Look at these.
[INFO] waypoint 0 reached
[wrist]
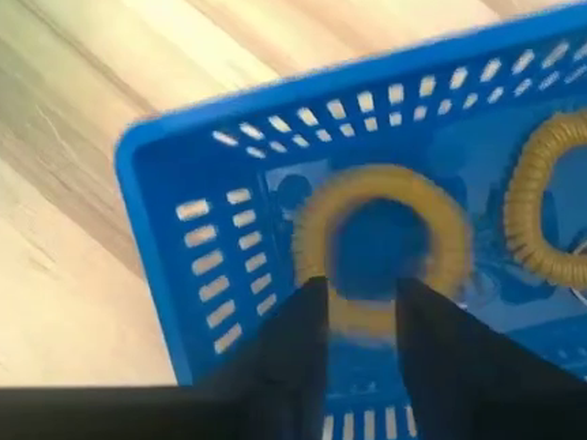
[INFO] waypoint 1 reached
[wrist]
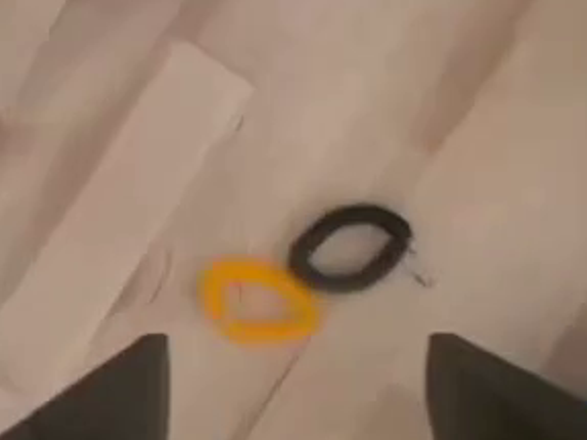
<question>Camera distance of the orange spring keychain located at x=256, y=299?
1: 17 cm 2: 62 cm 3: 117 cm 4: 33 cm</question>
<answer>4</answer>
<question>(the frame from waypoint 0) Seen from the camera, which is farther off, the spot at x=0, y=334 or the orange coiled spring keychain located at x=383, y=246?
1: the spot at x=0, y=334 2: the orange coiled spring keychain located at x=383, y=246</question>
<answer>1</answer>
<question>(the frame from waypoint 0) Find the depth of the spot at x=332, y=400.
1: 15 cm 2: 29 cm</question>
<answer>1</answer>
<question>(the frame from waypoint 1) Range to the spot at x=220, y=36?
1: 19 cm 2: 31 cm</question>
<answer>2</answer>
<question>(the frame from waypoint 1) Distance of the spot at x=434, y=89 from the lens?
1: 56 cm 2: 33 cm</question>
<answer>2</answer>
